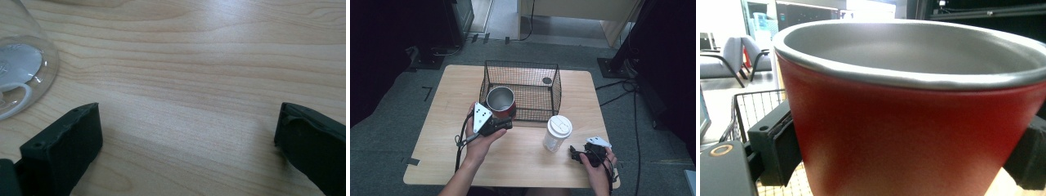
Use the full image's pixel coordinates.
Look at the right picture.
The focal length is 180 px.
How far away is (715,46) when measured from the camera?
10.354 ft

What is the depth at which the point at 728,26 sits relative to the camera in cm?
342.1

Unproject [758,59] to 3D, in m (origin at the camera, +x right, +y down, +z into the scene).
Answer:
(-1.950, -0.662, 2.988)

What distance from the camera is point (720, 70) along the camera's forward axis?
2.455 meters

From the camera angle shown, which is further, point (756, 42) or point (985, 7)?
point (756, 42)

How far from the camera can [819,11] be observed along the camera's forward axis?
5.971ft

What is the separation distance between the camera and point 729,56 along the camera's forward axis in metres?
2.499

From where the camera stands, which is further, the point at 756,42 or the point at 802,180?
the point at 756,42

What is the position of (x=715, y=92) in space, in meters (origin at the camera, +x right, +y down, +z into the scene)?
(-2.157, -0.086, 2.398)

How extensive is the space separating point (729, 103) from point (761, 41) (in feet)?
5.261

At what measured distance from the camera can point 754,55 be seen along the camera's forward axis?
2955 millimetres

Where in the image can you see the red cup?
(904, 122)

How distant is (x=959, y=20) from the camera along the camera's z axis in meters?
1.213

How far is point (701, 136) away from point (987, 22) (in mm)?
2221

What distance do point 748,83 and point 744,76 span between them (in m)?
0.389

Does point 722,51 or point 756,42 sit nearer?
point 722,51

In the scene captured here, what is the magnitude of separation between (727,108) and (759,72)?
4.966ft

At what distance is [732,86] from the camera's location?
2.652 meters
